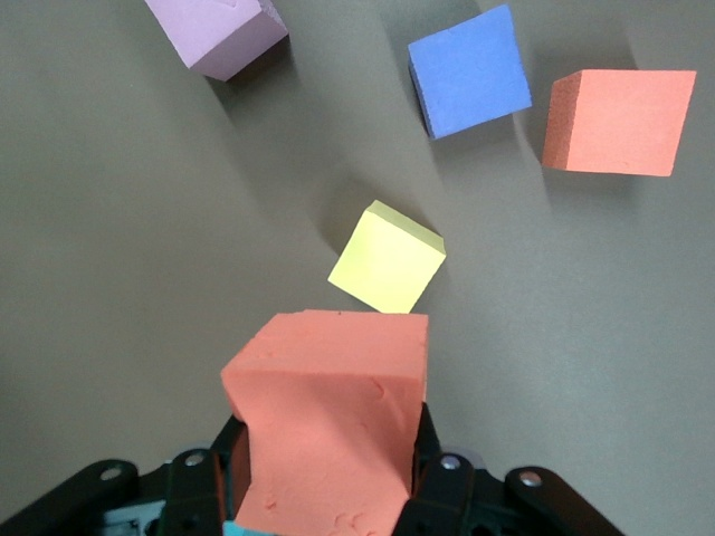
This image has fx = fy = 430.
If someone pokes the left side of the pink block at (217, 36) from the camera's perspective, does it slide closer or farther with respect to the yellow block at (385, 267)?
closer
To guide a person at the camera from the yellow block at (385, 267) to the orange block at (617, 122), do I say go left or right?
right
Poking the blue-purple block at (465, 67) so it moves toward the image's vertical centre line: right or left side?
right
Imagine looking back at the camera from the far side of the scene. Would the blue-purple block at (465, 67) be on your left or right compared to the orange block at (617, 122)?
right
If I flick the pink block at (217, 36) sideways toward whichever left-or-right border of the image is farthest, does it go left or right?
right
